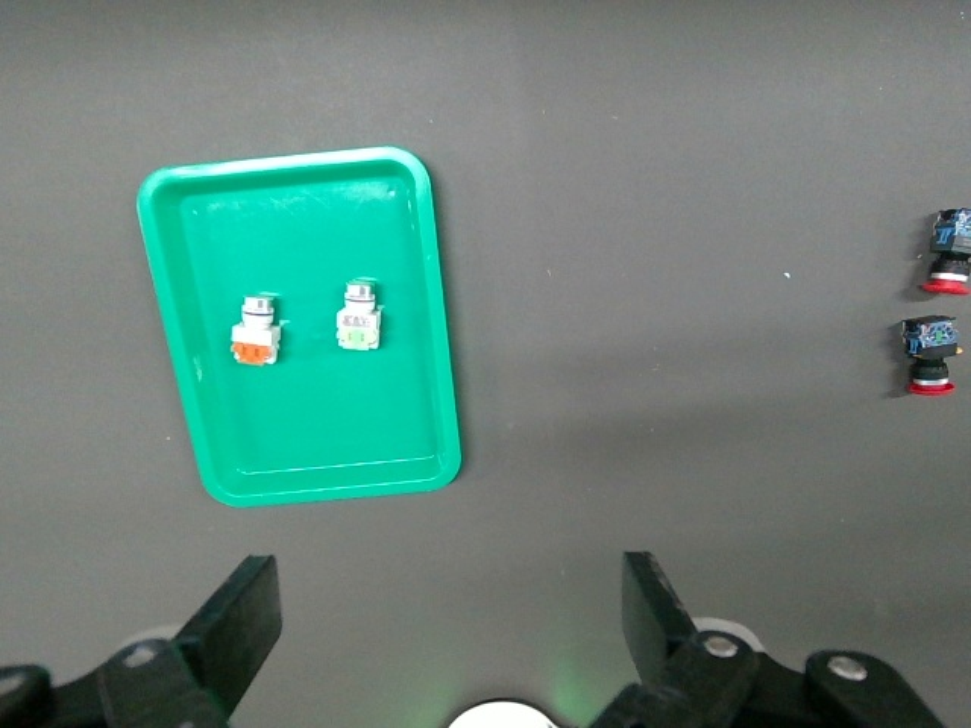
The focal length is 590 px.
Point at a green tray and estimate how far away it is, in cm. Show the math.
Pixel: (328, 423)
Endpoints: (280, 158), (317, 499)
Apparent span = sqrt((317 - 280)^2 + (499 - 158)^2) = 343 px
Physical span ≈ 33.0 cm
Depth = focal length * physical span / apparent span = 590 * 33.0 / 343 = 56.8 cm
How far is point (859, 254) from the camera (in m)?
0.569
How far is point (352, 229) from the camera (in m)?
0.556
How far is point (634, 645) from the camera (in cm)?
14.1
